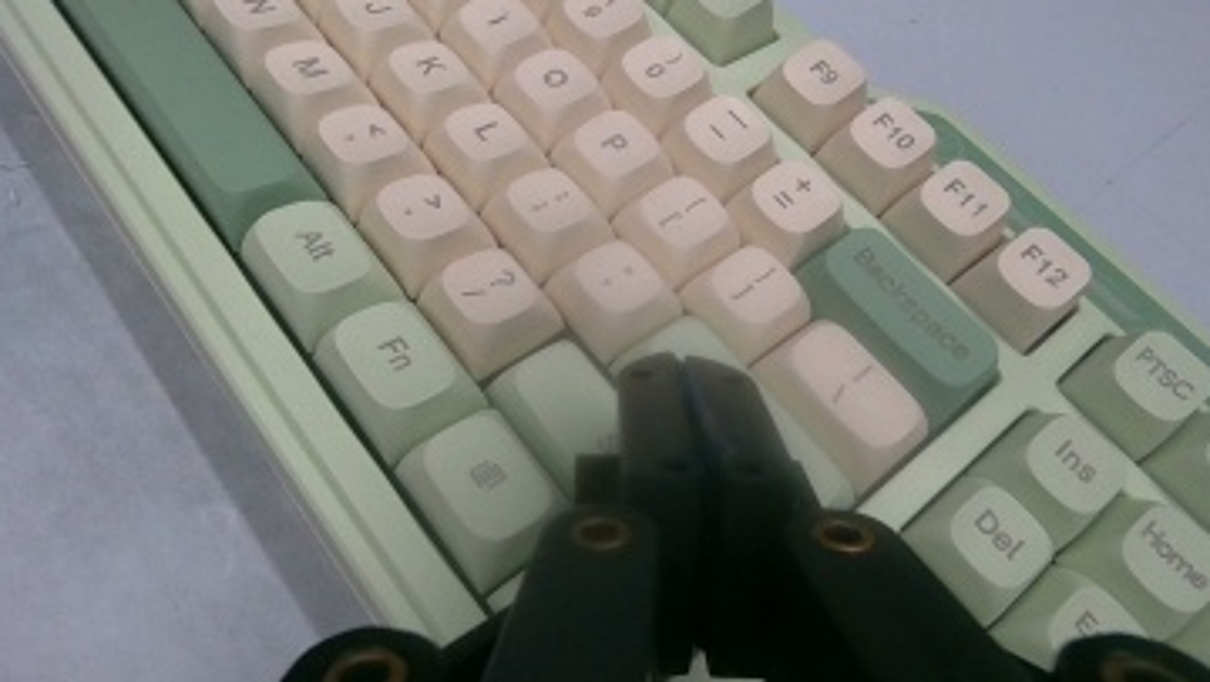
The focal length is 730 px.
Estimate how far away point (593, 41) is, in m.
0.14
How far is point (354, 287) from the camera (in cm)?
11.3
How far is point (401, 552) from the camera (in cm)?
10.2
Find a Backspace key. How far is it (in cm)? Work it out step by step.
Pixel: (895, 327)
Edges: (828, 250), (977, 399)
Span in the image = sqrt((977 - 828)^2 + (399 - 250)^2) = 211 px
Physical span ≈ 3.6 cm
Distance = focal length * physical span / span in the image = 730 * 3.6 / 211 = 12.5 cm
